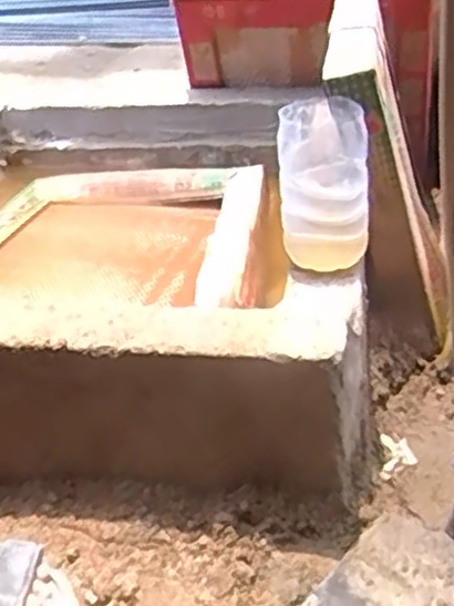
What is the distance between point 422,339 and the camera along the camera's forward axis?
3.069 ft

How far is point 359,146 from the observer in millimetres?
721

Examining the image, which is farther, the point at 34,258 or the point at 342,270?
the point at 34,258

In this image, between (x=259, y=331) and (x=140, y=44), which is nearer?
(x=259, y=331)

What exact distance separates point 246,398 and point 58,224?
620 mm

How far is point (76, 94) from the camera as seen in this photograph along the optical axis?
2343mm

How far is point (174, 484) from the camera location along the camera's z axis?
2.498 ft

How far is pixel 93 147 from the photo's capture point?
1320 millimetres

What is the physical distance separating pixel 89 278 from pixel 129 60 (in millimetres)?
1319

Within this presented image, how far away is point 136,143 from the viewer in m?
1.28

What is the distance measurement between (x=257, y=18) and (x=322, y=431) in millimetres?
722

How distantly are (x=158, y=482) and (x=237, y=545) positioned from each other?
0.10 meters

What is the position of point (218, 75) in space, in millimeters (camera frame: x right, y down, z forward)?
(-14, -371, 1242)

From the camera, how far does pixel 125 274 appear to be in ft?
3.50

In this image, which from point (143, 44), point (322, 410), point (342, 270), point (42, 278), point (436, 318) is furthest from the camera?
point (143, 44)

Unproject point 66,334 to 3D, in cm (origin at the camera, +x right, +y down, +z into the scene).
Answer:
(-14.5, 2.7, 71.5)

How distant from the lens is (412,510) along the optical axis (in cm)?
79.9

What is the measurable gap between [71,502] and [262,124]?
673mm

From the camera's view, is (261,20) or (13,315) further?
(261,20)

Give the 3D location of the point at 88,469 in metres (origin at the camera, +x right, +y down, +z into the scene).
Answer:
(-0.136, 0.161, 0.783)

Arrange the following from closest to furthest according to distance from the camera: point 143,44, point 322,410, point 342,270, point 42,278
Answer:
point 322,410
point 342,270
point 42,278
point 143,44

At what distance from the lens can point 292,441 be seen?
2.328 ft

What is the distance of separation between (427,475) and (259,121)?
2.050 ft
